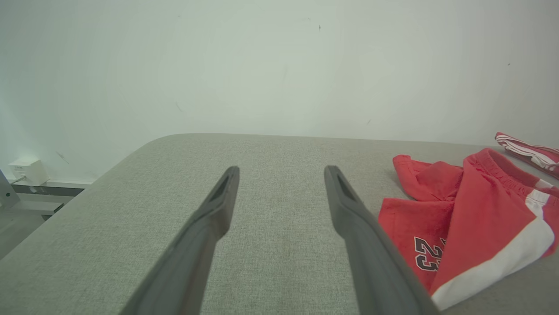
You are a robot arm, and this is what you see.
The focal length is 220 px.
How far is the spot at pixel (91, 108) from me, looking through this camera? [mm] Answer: ~645 mm.
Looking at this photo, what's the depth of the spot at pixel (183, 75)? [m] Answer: ~0.611 m.
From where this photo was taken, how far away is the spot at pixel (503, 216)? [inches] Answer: ~8.8 in.
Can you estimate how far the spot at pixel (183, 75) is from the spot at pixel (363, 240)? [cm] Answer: ~67.5 cm.
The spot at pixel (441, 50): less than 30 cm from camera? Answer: No.
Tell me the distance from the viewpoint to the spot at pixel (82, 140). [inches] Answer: ~27.1 in.
